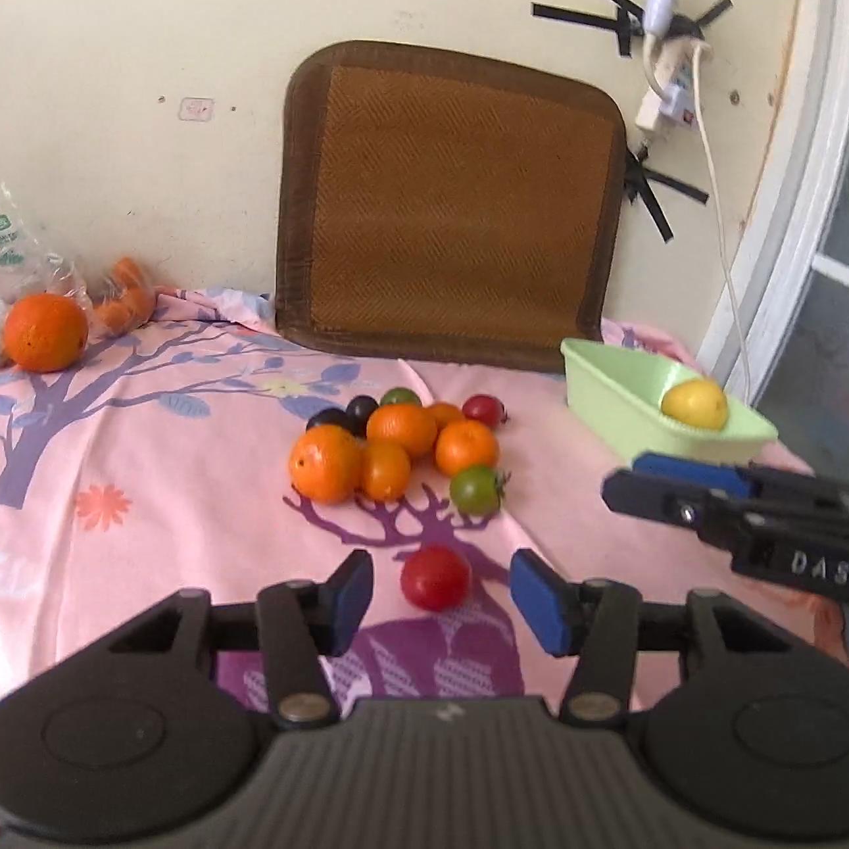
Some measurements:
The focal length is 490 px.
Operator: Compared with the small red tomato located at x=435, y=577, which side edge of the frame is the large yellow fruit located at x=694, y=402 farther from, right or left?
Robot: left
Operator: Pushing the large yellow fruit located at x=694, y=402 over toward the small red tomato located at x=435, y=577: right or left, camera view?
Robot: left
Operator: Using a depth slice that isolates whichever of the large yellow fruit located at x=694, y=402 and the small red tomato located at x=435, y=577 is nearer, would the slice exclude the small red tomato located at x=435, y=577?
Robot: no
